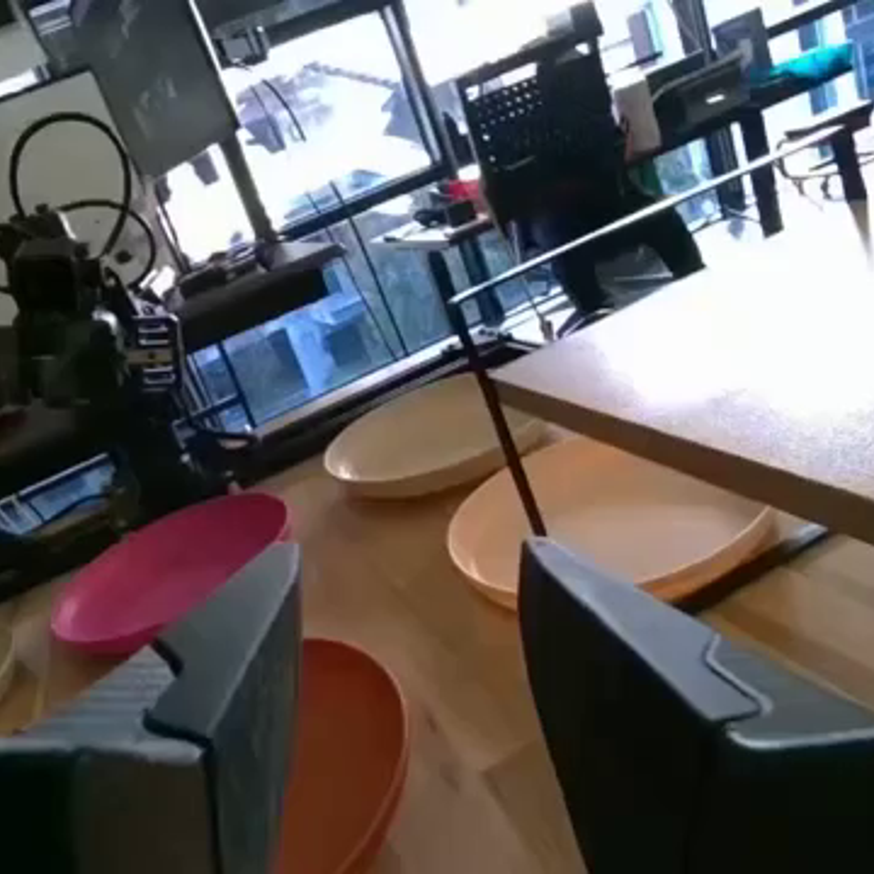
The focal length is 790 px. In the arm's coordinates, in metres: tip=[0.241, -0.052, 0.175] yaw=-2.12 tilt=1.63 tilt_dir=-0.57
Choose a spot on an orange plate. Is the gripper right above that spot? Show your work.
Orange plate: at (353, 714)
Spot straight below the gripper: (513, 826)
Gap right in the picture: about -0.071 m
Gap up in the picture: about 0.221 m
Picture right, in the arm's axes = (cos(yaw), sin(yaw)) = (cos(-2.12), sin(-2.12)) = (-0.522, -0.853)
Picture up, in the arm's axes = (-sin(yaw), cos(yaw)) = (0.853, -0.522)
Move = gap right * picture right + gap up * picture up = -0.071 * (-0.522, -0.853) + 0.221 * (0.853, -0.522) = (0.226, -0.055) m
Goal = tip + move = (0.241, -0.052) + (0.226, -0.055) = (0.467, -0.107) m
Distance to move = sqrt(0.226^2 + (-0.055)^2) = 0.233 m
Lined up (within 0.02 m)? 0.233 >= 0.02, so no
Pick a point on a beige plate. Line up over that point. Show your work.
Beige plate: at (654, 523)
Spot straight below the gripper: (513, 826)
Gap right in the picture: about 0.113 m
Gap up in the picture: about 0.323 m
Picture right, in the arm's axes = (cos(yaw), sin(yaw)) = (cos(-2.12), sin(-2.12)) = (-0.522, -0.853)
Picture up, in the arm's axes = (-sin(yaw), cos(yaw)) = (0.853, -0.522)
Move = gap right * picture right + gap up * picture up = 0.113 * (-0.522, -0.853) + 0.323 * (0.853, -0.522) = (0.217, -0.265) m
Goal = tip + move = (0.241, -0.052) + (0.217, -0.265) = (0.458, -0.317) m
Distance to move = sqrt(0.217^2 + (-0.265)^2) = 0.343 m
Lined up to begin with (within 0.02 m)? 0.343 >= 0.02, so no
